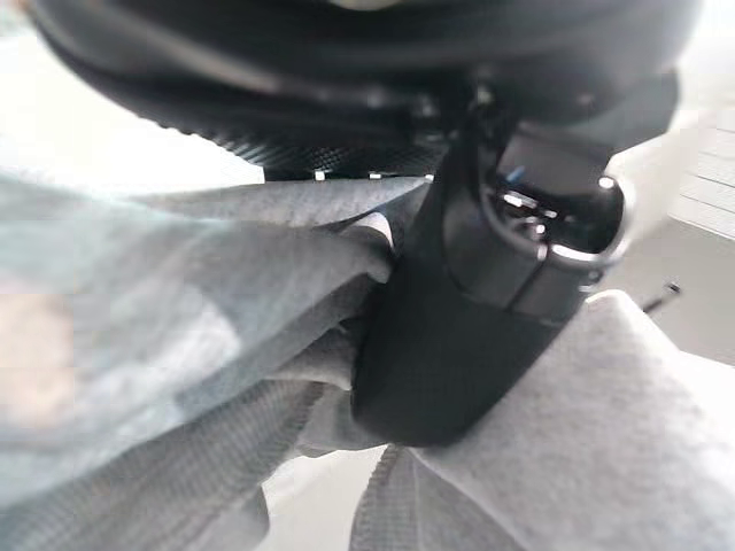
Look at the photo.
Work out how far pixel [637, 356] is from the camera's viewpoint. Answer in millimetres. It's roughly 62 mm from the lens.
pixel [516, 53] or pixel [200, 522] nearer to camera Should be pixel [516, 53].
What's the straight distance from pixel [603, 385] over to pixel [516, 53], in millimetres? 55 mm or so.
